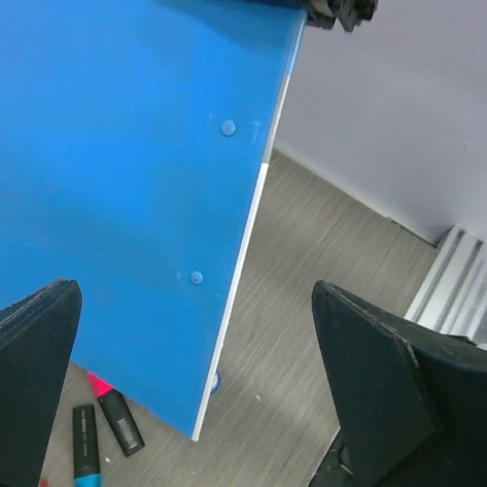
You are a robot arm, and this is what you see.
The blue highlighter at x=85, y=445 is where the blue folder at x=129, y=106 needs to go. Does it have to move closer to the camera or farther from the camera?
(1) closer
(2) farther
Answer: (2)
In the photo, compared with the blue folder at x=129, y=106, is the pink highlighter at x=115, y=409 down or up?
(1) up
(2) down
Answer: (2)
Which vertical direction in the image is the blue folder at x=129, y=106 from the blue highlighter at x=85, y=445? Pick up or down.
(1) up
(2) down
Answer: (1)
